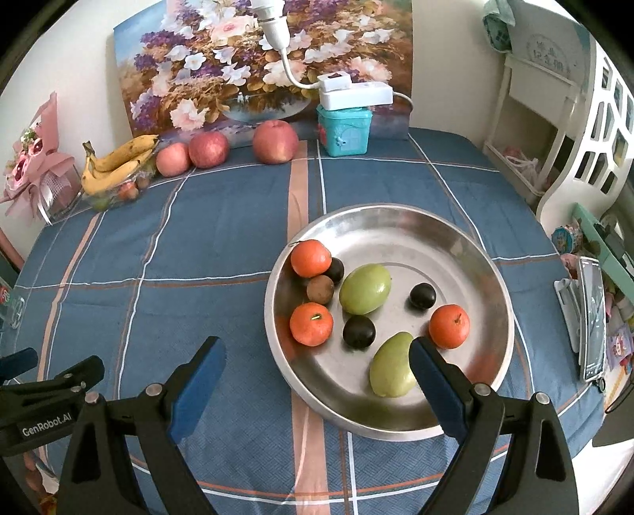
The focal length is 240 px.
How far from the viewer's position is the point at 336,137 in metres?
0.35

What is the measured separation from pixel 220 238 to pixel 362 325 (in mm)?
200

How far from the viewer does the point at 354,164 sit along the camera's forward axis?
1.196 feet

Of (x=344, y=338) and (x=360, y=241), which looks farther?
(x=360, y=241)

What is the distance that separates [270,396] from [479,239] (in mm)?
308

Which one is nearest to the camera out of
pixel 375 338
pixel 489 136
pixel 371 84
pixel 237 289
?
pixel 375 338

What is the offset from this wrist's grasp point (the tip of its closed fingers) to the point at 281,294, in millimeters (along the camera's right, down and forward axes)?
(-32, -16, 82)

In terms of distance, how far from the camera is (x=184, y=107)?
348mm

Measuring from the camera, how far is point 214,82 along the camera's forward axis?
1.061 feet

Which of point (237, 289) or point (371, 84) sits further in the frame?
point (371, 84)

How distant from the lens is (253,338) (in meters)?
0.21

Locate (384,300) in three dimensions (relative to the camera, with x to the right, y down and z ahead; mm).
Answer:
(61, 25, 210)

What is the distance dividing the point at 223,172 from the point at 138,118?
276mm

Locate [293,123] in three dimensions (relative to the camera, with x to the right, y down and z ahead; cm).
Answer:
(-4.3, -28.7, 40.5)

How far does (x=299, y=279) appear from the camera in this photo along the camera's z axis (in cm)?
23.5

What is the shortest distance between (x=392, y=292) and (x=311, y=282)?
83mm

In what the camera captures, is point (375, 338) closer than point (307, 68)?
Yes

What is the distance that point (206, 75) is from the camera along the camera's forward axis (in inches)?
12.19

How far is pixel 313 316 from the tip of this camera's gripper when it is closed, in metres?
0.06

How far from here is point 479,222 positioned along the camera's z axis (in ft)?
0.95

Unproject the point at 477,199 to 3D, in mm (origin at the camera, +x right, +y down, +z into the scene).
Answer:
(263, -118, 320)

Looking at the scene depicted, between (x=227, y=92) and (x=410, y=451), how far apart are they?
0.58 meters

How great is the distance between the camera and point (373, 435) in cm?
13.7

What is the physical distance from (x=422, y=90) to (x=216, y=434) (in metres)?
0.69

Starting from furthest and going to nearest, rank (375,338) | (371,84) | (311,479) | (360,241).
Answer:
(371,84)
(360,241)
(375,338)
(311,479)

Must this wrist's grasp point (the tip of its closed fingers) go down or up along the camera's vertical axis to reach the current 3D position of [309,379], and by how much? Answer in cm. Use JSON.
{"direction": "down", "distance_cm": 4.7}

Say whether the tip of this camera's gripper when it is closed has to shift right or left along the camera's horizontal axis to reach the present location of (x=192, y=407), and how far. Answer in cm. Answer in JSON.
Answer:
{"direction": "left", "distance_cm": 4.5}
